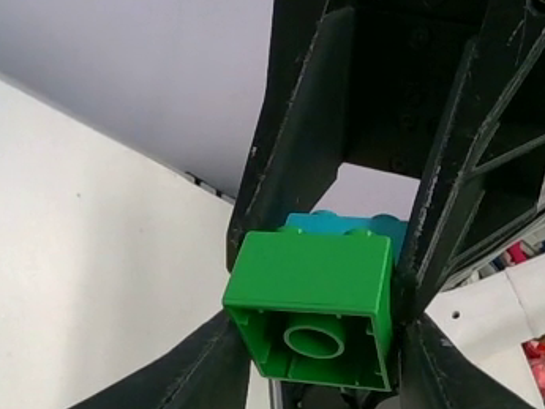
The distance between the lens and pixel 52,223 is 518 mm.
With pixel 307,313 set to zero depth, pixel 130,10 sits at 484 mm.
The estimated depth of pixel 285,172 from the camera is 146 mm.
